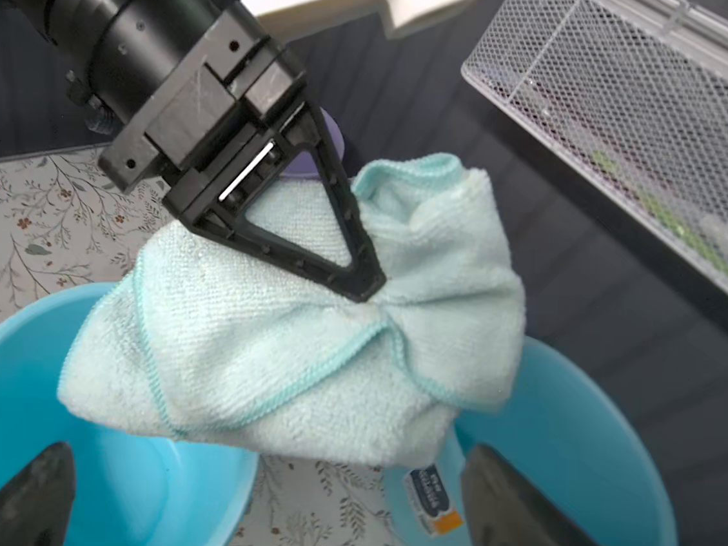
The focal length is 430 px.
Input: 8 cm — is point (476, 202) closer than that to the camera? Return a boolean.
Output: False
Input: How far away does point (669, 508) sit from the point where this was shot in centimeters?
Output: 47.0
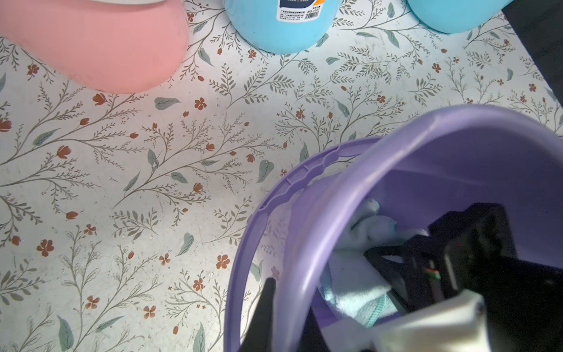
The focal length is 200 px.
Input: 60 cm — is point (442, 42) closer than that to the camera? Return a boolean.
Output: True
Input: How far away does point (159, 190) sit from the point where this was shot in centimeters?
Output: 24.9
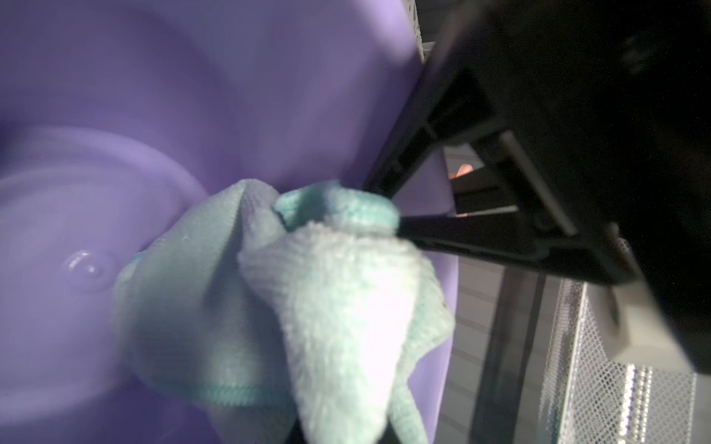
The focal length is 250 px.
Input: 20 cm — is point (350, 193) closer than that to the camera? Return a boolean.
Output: True
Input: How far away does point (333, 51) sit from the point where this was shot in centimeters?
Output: 7.1
